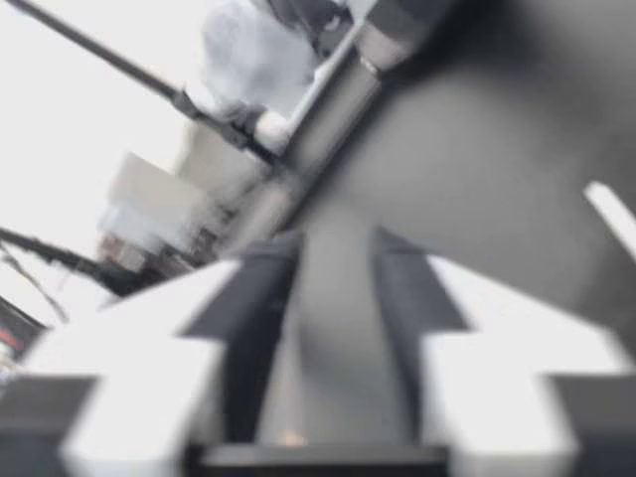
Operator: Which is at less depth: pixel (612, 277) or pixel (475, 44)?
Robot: Pixel (612, 277).
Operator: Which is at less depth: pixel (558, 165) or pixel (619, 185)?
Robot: Pixel (619, 185).
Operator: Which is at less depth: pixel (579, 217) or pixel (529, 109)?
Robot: Pixel (579, 217).
